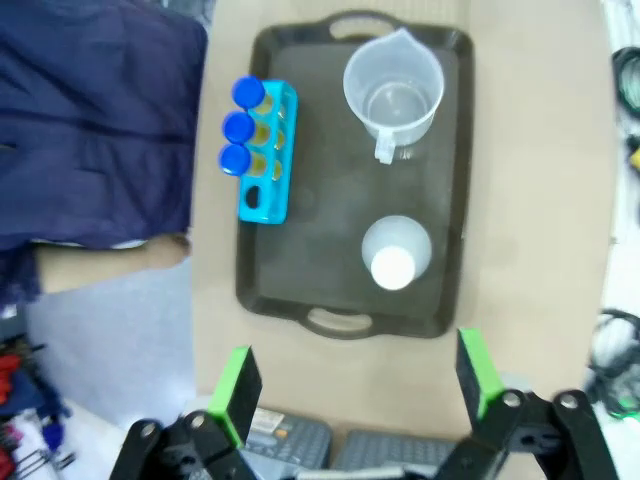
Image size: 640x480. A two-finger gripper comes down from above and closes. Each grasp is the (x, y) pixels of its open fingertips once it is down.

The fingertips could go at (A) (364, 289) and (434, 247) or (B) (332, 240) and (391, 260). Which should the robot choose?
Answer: A

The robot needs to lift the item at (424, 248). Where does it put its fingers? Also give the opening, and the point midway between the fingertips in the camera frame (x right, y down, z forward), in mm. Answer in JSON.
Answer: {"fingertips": [[367, 242], [427, 262]], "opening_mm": 60, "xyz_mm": [70, 6, 338]}

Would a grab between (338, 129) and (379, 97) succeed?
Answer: Yes

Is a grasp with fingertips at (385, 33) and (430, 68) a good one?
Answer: No

